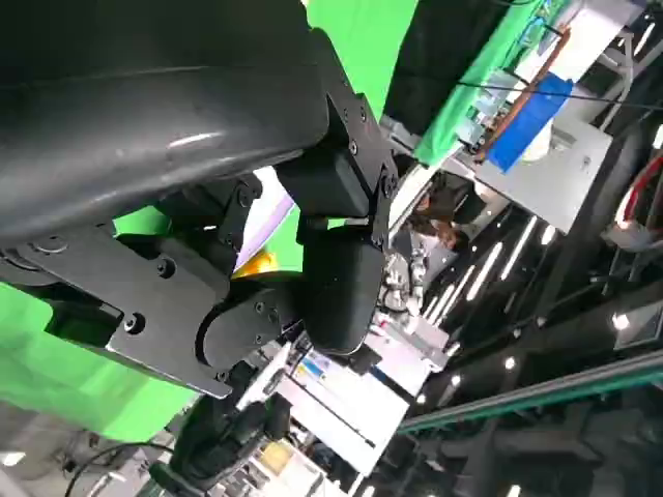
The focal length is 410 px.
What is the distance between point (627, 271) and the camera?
3.99m

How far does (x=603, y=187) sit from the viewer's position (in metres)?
4.79

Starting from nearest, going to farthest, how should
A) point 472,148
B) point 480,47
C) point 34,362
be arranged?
point 34,362 < point 480,47 < point 472,148

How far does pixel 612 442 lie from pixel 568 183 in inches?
89.71

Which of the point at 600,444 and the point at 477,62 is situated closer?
the point at 477,62

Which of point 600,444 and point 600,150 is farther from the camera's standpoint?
point 600,444

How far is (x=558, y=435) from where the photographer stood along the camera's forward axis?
3.13 m

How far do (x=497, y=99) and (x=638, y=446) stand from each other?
8.962 feet

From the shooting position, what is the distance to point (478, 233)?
6010 millimetres

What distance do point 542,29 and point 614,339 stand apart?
10.716 feet

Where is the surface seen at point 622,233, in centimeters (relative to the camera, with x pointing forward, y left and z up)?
(414.9, -292.8, 17.2)

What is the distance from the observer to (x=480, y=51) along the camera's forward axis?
84.3cm

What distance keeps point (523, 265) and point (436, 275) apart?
1.18 metres

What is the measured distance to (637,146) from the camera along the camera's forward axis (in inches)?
186.76

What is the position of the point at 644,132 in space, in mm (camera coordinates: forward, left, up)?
(4746, -3623, 1398)

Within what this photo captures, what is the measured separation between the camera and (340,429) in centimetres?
301.8

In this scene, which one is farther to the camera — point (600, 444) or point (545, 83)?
point (600, 444)

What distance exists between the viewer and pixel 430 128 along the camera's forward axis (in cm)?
103.5

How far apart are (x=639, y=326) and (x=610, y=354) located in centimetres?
31.6

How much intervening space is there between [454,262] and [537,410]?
2.70 metres

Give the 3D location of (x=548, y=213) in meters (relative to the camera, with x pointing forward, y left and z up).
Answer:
(1.337, -0.696, 0.120)

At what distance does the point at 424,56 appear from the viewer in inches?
36.46

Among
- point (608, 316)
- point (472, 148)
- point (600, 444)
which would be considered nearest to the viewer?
point (472, 148)
